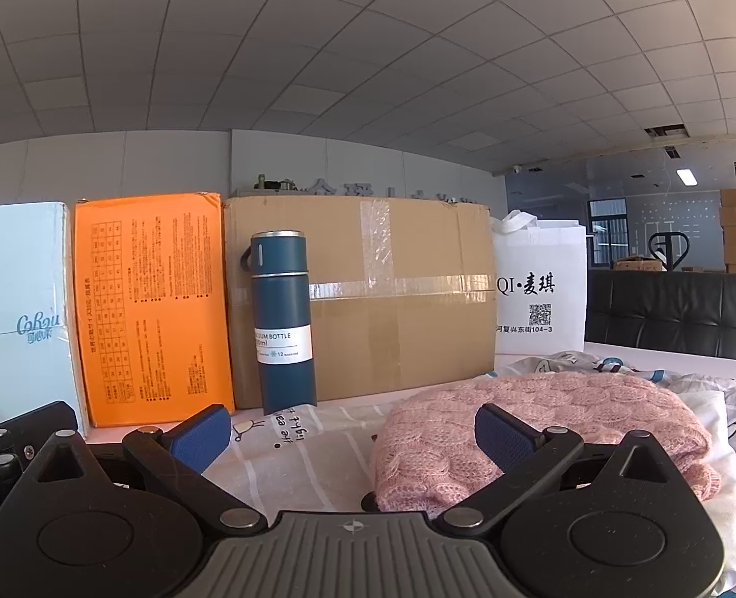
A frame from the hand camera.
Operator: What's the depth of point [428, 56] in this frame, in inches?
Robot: About 102.6 in
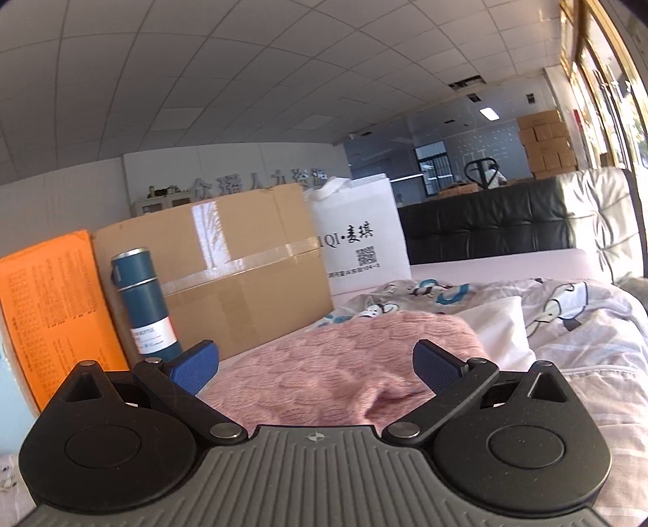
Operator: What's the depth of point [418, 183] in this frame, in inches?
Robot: About 236.9 in
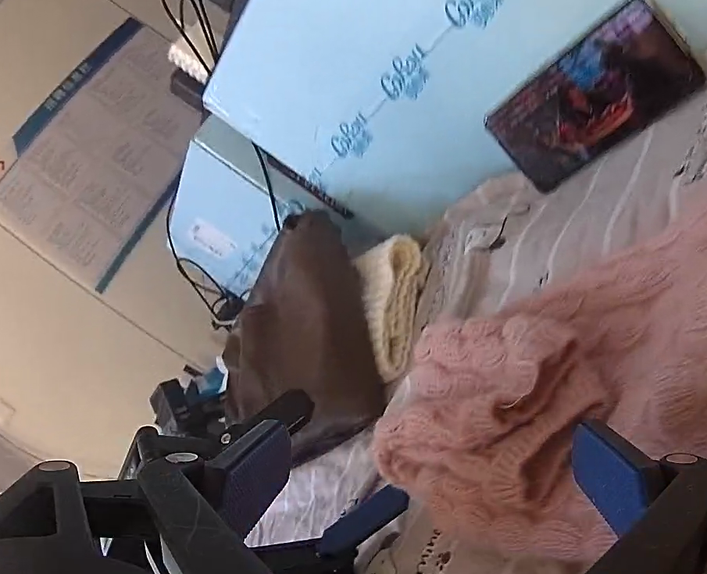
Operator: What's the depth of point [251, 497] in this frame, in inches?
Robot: About 4.5 in
